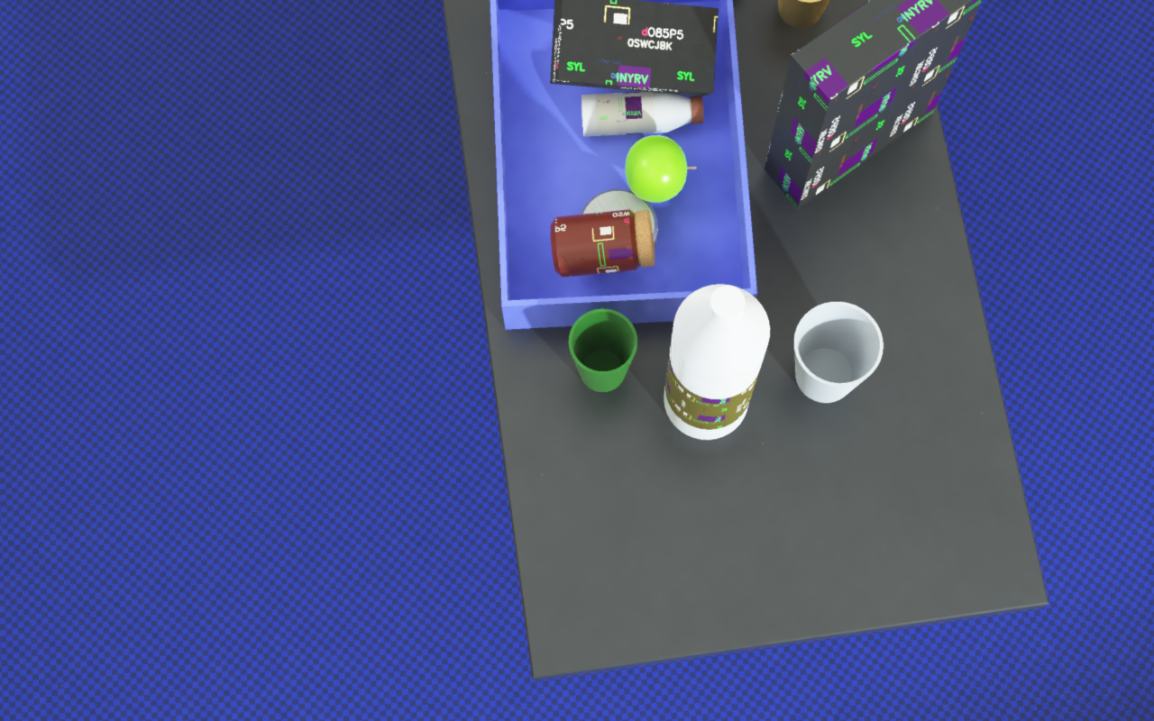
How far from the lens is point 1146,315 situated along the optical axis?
8.000 ft

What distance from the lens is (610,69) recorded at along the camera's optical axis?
1.785 metres

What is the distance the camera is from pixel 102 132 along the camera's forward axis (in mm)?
2541

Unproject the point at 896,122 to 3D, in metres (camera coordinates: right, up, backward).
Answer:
(0.338, 0.252, -1.811)

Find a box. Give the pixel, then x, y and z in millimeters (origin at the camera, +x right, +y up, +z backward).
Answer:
(635, 46), at (61, 329, -1790)

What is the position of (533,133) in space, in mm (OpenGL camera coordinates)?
(-48, 248, -1872)

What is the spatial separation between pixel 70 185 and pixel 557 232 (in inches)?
42.17

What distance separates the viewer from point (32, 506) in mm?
2375

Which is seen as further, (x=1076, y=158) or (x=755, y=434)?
(x=1076, y=158)

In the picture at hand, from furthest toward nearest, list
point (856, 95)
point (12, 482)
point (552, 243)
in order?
point (12, 482) > point (552, 243) > point (856, 95)

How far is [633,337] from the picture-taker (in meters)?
1.706

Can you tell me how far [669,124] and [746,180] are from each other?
12.0cm

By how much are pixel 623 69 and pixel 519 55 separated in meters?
0.162

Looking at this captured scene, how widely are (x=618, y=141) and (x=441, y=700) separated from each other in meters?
0.844

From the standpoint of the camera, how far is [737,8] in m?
1.918

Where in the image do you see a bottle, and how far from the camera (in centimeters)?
(714, 360), 153.7 centimeters

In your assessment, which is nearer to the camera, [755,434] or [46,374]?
[755,434]

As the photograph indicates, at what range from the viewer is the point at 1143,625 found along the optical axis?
2310 mm

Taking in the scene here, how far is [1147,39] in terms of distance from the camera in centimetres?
256.6
